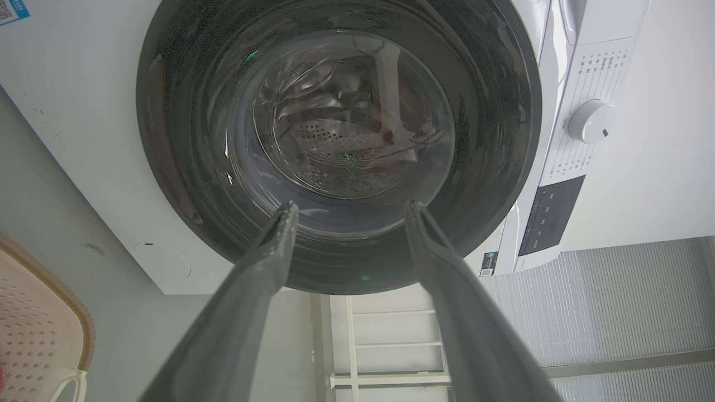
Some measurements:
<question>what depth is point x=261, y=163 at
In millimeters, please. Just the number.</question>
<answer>436</answer>
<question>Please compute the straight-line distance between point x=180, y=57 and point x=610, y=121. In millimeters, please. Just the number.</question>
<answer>559</answer>
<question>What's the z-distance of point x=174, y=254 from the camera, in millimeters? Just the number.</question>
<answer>538</answer>
